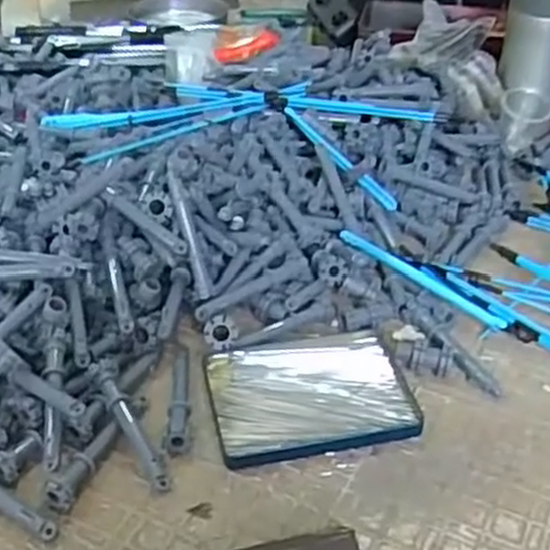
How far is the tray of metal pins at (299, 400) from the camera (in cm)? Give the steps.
Endpoints: (213, 413), (405, 378)
True size: about 13.1 cm
Apparent size = sqrt((405 - 213)^2 + (413 - 378)^2) = 195 px
Focal length: about 780 px
Distance from the camera = focal length * true size / apparent size = 780 * 13.1 / 195 = 52.4 cm
